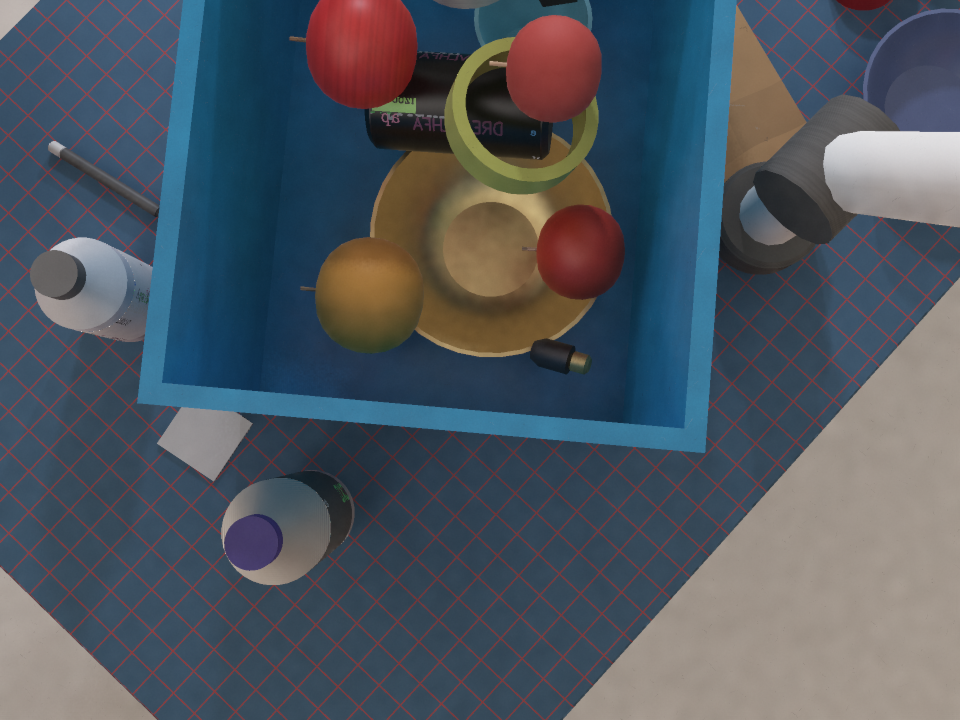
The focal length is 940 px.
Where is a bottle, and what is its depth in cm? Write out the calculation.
Pixel: (286, 525)
Edges: (254, 484), (319, 562)
Size in pixels = sqrt((319 - 254)^2 + (562 - 484)^2) = 102 px
Real size: about 6.2 cm
Depth = focal length * real size / size in pixels = 940 * 6.2 / 102 = 57.1 cm
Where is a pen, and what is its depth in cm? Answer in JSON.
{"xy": [104, 178], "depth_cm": 71.7}
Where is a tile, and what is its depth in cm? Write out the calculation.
Pixel: (205, 438)
Edges: (176, 414), (233, 452)
Size in pixels = sqrt((233 - 176)^2 + (452 - 414)^2) = 69 px
Real size: about 5.3 cm
Depth = focal length * real size / size in pixels = 940 * 5.3 / 69 = 72.2 cm
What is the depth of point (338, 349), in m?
0.713
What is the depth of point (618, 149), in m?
0.724
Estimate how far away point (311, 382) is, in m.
0.711
